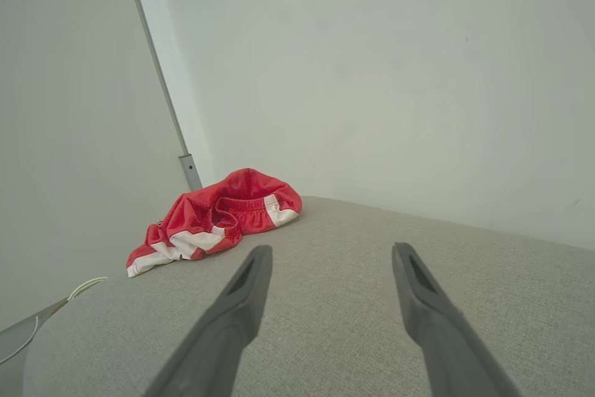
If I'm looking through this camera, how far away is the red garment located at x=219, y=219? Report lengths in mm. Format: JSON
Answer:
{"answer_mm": 459}
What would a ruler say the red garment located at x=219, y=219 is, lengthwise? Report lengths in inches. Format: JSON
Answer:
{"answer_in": 9.6}
